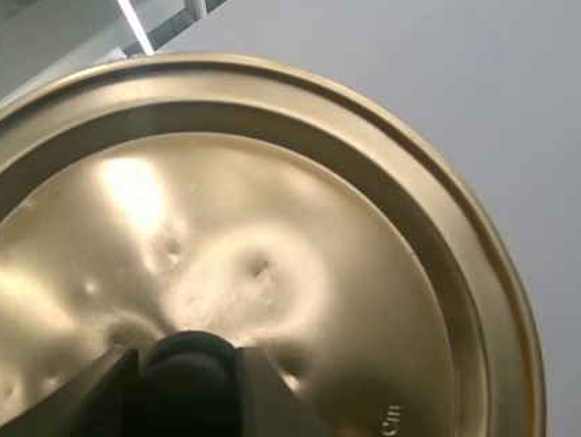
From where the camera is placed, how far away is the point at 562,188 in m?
0.341

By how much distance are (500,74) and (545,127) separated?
43 millimetres

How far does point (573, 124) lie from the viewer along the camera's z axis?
34.7 cm

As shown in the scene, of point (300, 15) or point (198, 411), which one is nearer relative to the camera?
point (198, 411)

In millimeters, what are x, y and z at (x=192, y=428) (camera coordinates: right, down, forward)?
(-21, 46, 113)

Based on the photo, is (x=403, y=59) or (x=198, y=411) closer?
(x=198, y=411)

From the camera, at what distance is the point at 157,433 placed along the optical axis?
4.43 inches

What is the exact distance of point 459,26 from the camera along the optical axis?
1.187ft

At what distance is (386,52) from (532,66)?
0.295 ft

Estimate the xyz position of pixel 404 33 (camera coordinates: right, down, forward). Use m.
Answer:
(0.074, -0.121, 0.362)

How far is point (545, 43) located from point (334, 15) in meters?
0.134

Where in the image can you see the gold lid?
(208, 253)

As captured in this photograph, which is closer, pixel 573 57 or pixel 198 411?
pixel 198 411

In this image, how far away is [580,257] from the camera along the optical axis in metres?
0.336

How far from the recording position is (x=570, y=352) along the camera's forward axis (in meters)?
0.329

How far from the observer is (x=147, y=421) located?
11.3cm

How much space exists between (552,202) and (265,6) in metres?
0.223

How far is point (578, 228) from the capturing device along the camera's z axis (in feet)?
1.108
